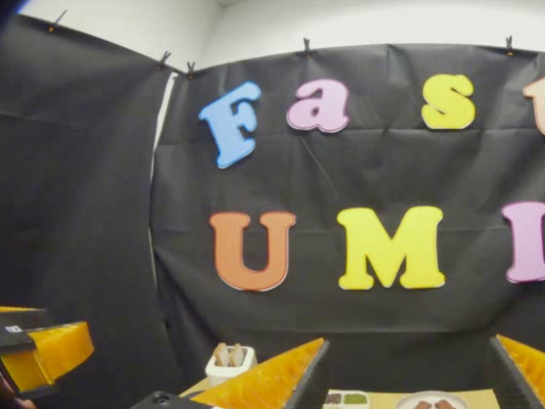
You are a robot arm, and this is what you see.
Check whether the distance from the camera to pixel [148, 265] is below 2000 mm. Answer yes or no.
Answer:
Yes
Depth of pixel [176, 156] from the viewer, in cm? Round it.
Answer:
112 cm
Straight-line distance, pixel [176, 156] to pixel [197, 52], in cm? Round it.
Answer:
126 cm
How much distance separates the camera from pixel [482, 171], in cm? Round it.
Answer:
87 cm
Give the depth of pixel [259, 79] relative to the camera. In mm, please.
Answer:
1144 mm
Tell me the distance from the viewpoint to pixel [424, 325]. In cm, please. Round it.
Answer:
86 cm
